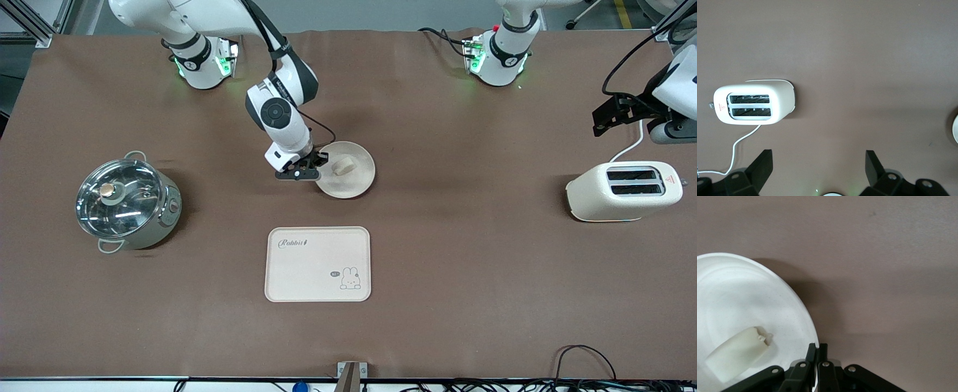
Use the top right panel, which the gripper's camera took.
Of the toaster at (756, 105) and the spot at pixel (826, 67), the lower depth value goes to the toaster at (756, 105).
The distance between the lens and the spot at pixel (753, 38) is 23.7 inches.
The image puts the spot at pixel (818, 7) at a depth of 22.1 inches.
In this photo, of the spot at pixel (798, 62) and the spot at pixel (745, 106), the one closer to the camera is the spot at pixel (745, 106).
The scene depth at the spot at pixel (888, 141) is 24.9 inches.
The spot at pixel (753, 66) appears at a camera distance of 24.6 inches.
